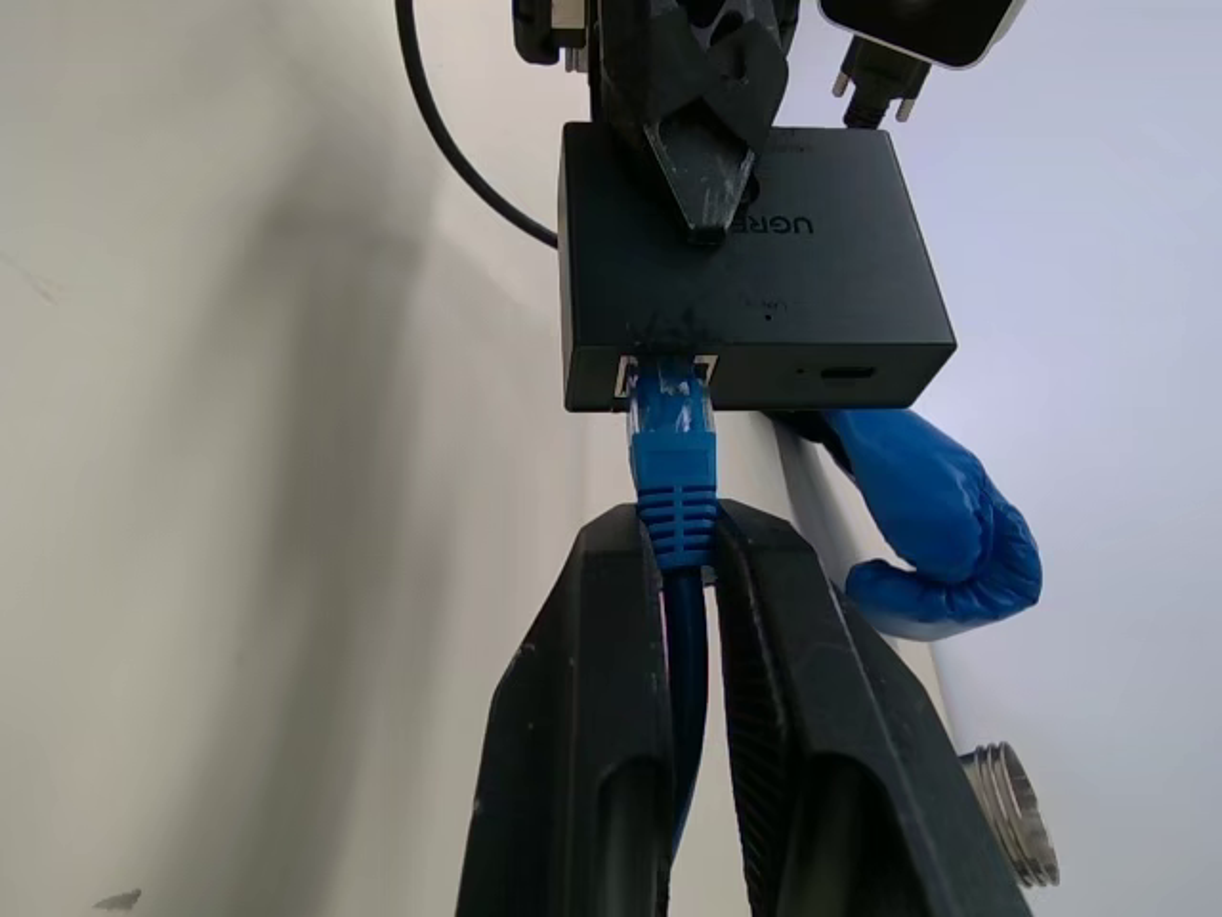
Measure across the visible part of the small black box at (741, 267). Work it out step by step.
Actual size ≈ 5.7 cm
Endpoints: (562, 267), (930, 267)
Size in the image = 930 - 562 = 368 px
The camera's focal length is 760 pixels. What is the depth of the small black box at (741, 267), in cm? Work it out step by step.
Depth = focal length * actual size / size in the image = 760 * 5.7 / 368 = 11.8 cm
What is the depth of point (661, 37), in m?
0.111
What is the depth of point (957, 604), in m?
0.470
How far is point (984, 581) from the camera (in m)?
0.459
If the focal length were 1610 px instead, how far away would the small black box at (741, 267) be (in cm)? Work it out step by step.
Depth = focal length * actual size / size in the image = 1610 * 5.7 / 368 = 24.9 cm
